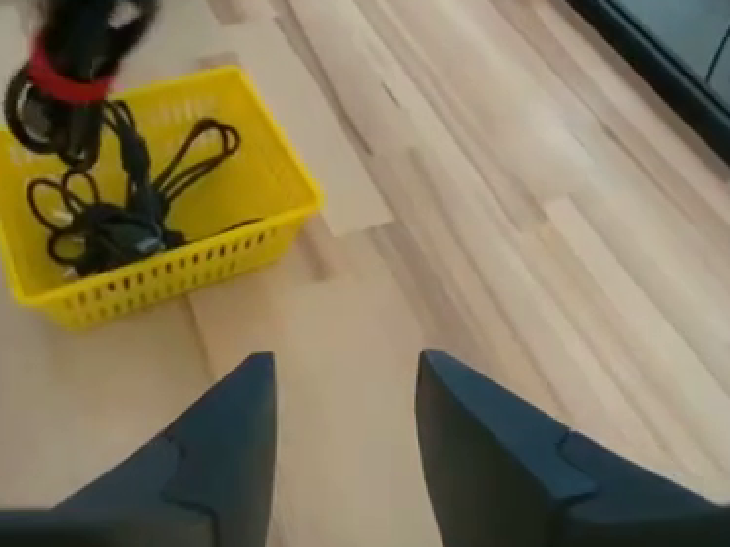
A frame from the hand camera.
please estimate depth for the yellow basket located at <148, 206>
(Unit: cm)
32.1 centimetres from the camera.
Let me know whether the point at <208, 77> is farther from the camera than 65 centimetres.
No.
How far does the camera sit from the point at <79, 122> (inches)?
I'd estimate 10.1 inches.
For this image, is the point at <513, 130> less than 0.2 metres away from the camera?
No.
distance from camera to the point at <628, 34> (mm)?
I'd say 522 millimetres.
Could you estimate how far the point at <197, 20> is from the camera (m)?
Estimated at 0.464 metres.
